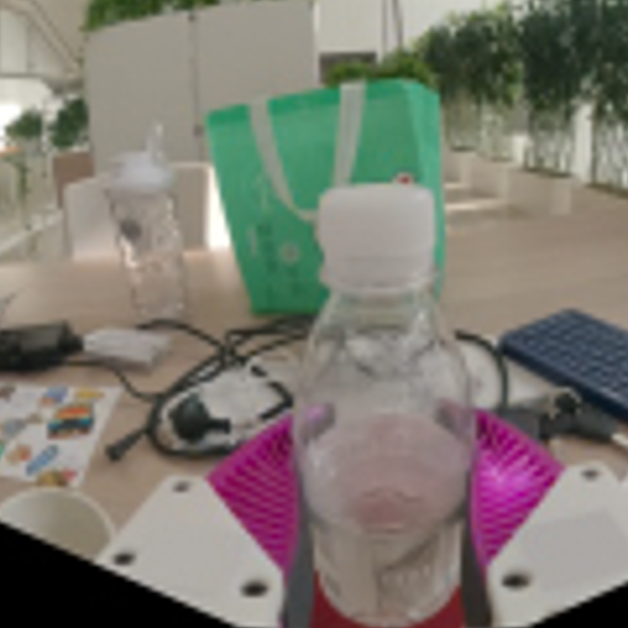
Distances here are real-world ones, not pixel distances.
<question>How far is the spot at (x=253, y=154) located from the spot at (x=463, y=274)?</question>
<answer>328 mm.</answer>
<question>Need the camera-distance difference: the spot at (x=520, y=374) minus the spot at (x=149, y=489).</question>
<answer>74 mm.</answer>
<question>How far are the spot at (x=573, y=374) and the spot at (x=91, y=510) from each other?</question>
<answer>357 mm.</answer>
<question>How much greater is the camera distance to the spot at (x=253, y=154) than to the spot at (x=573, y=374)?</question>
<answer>140 mm.</answer>
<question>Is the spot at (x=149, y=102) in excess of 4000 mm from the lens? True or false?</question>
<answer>False.</answer>
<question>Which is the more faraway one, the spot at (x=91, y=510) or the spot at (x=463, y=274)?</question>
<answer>The spot at (x=463, y=274).</answer>
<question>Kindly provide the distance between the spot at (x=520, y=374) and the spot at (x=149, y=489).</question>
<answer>319 mm.</answer>
